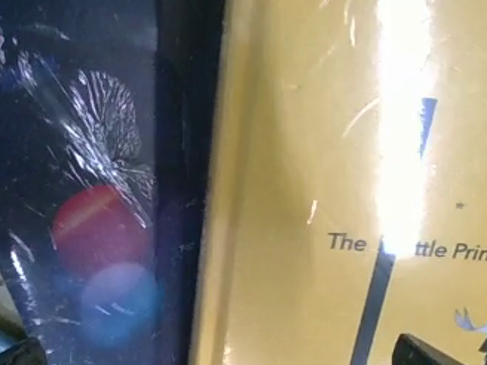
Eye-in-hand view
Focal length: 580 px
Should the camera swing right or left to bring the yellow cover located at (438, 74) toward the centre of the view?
Right

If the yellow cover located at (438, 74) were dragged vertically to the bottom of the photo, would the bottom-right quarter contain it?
Yes

